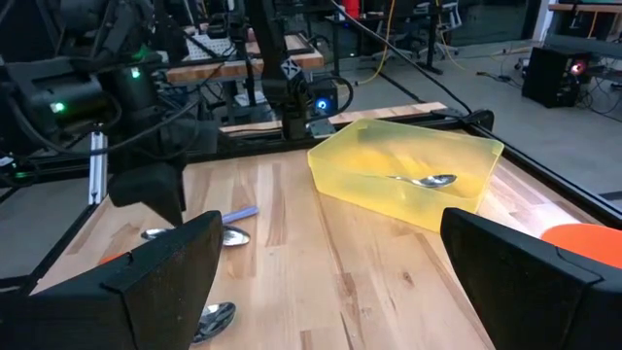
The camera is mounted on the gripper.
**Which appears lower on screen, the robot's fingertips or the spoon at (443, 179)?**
the robot's fingertips

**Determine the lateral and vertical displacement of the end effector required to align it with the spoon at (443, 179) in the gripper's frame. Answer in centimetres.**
right 19.5 cm / down 12.4 cm

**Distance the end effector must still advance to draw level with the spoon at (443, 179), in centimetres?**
36.2 cm

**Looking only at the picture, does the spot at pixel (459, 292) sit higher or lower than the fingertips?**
lower

